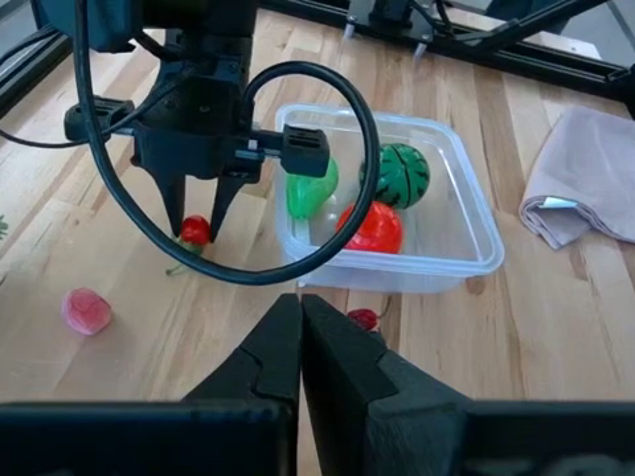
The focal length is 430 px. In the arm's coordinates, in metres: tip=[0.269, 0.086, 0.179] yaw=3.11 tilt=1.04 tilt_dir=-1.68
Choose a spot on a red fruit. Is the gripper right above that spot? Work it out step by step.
Red fruit: at (376, 230)
Going straight down, the gripper lands at: (243, 475)
Gap right in the image ≈ 0.095 m
Gap up in the image ≈ 0.165 m
Image right, in the arm's axes = (cos(yaw), sin(yaw)) = (cos(3.11), sin(3.11)) = (-1.000, 0.032)
Image up, in the arm's axes = (-sin(yaw), cos(yaw)) = (-0.032, -1.000)
Move = gap right × image right + gap up × image up = 0.095 × (-1.000, 0.032) + 0.165 × (-0.032, -1.000) = (-0.100, -0.162) m
New position = tip + move = (0.269, 0.086) + (-0.100, -0.162) = (0.169, -0.076) m
Distance to move = √((-0.100)² + (-0.162)²) = 0.190 m
Lined up (within 0.02 m)? 0.190 ≥ 0.02, so no
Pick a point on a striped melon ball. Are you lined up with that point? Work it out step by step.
Striped melon ball: at (401, 172)
Going straight down, the gripper lands at: (243, 475)
Gap right in the image ≈ 0.121 m
Gap up in the image ≈ 0.220 m
Image right, in the arm's axes = (cos(yaw), sin(yaw)) = (cos(3.11), sin(3.11)) = (-1.000, 0.032)
Image up, in the arm's axes = (-sin(yaw), cos(yaw)) = (-0.032, -1.000)
Move = gap right × image right + gap up × image up = 0.121 × (-1.000, 0.032) + 0.220 × (-0.032, -1.000) = (-0.128, -0.216) m
New position = tip + move = (0.269, 0.086) + (-0.128, -0.216) = (0.141, -0.130) m
Distance to move = √((-0.128)² + (-0.216)²) = 0.251 m
Lined up (within 0.02 m)? 0.251 ≥ 0.02, so no
